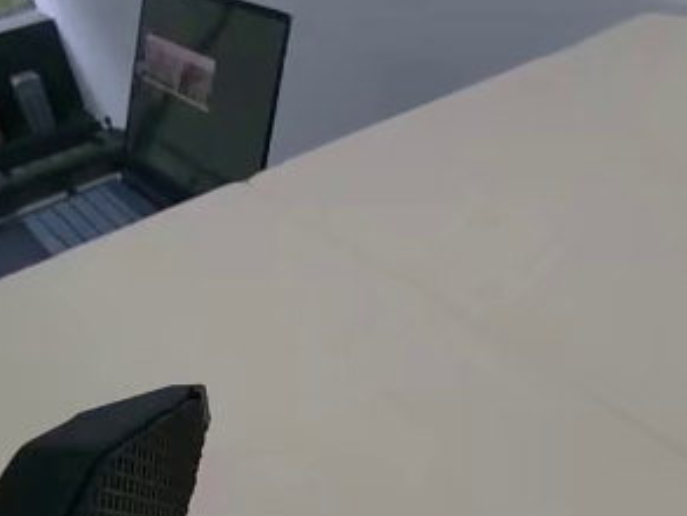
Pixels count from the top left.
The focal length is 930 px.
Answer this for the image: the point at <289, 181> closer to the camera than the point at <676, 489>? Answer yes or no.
no
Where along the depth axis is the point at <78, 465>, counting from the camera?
roughly 75mm
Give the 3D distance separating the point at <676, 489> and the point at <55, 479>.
roughly 273mm
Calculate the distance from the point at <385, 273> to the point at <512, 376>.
roughly 118mm
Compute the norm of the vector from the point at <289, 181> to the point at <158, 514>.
roughly 534mm
